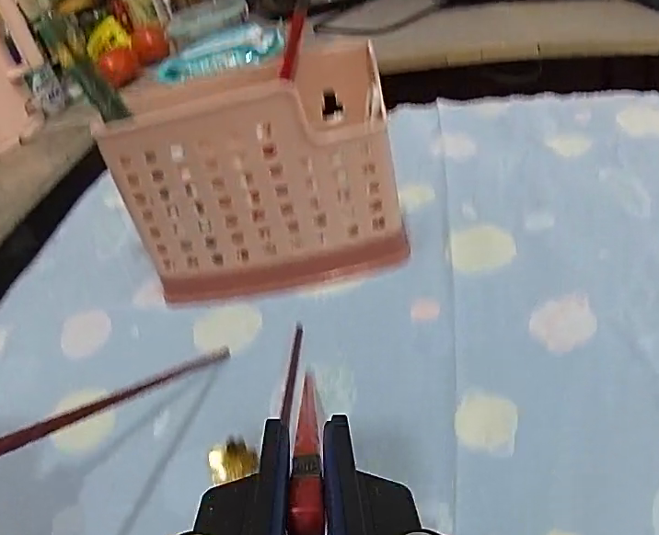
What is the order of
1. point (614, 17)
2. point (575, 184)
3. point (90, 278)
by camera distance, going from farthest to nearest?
point (614, 17), point (90, 278), point (575, 184)

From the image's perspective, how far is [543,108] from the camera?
0.53 m

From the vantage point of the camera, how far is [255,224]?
372 millimetres

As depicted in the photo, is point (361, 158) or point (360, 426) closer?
point (360, 426)

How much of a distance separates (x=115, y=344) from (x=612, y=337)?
0.33m

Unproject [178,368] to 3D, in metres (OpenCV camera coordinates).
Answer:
(-0.099, 0.066, 0.361)

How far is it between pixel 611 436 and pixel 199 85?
33.6 centimetres

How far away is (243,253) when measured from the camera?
39.1 centimetres

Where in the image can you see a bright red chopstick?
(307, 415)

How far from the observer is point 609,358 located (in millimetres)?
285

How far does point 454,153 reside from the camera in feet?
1.62

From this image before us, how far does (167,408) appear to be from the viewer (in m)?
0.34

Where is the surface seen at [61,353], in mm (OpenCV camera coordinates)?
(-205, 64, 400)

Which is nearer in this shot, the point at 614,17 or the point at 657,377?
the point at 657,377

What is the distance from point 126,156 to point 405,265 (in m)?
0.20

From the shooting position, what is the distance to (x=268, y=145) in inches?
13.35

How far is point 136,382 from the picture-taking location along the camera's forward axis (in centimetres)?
35.9

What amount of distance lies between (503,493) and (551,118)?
392mm
